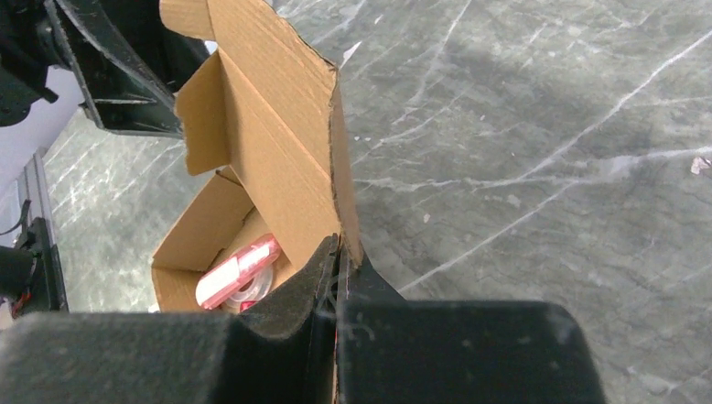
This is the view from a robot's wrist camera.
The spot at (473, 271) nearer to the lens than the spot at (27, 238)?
yes
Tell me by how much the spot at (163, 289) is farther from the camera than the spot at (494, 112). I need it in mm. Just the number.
56
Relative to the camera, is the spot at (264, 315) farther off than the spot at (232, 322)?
yes
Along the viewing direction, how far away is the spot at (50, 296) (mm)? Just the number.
481
